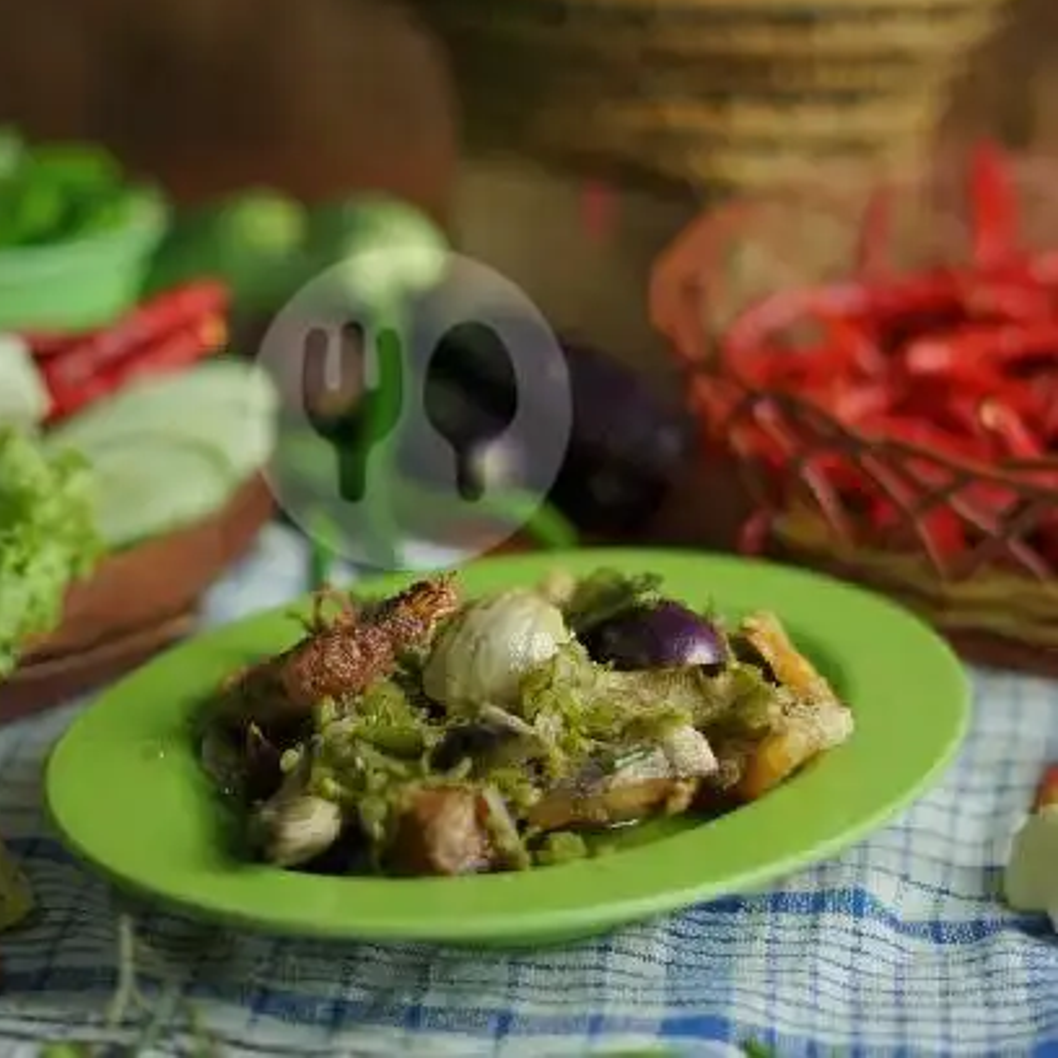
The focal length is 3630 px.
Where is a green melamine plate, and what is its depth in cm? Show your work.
Position in the image: (654, 869)
Edges: (63, 831), (965, 722)
Size in the image = sqrt((965 - 63)^2 + (831 - 722)^2) = 909 px
True size ≈ 22.0 cm
Depth = focal length * true size / size in the image = 3630 * 22.0 / 909 = 87.9 cm
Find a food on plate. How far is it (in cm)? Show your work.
Position in the image: (509, 724)
Edges: (203, 755), (831, 688)
Size in the image = sqrt((831 - 203)^2 + (755 - 688)^2) = 632 px
True size ≈ 15.4 cm
Depth = focal length * true size / size in the image = 3630 * 15.4 / 632 = 88.5 cm
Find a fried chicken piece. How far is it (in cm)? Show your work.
Position in the image: (340, 654)
Edges: (226, 719), (457, 589)
Size in the image = sqrt((457 - 226)^2 + (719 - 589)^2) = 265 px
True size ≈ 6.6 cm
Depth = focal length * true size / size in the image = 3630 * 6.6 / 265 = 90.4 cm
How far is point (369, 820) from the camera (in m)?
0.855
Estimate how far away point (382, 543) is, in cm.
113.2
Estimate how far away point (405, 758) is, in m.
0.877
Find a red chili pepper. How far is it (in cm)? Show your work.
Position in the image: (136, 330)
Edges: (45, 377), (224, 286)
Size in the image = sqrt((224 - 45)^2 + (377 - 286)^2) = 201 px
True size ≈ 6.5 cm
Depth = focal length * true size / size in the image = 3630 * 6.5 / 201 = 117.4 cm
